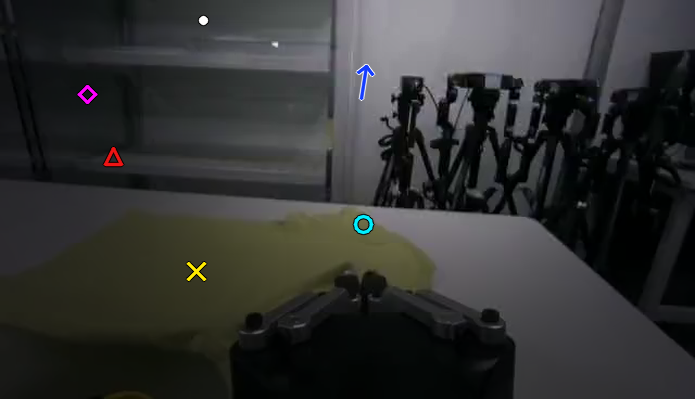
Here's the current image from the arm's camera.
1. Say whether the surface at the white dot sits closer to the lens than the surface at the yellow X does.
no
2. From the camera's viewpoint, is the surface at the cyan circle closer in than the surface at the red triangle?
yes
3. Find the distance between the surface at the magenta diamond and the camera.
Maybe 1.32 m.
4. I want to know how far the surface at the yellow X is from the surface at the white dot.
About 1.36 m, straight-line.
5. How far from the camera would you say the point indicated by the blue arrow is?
Looks like 1.60 m.
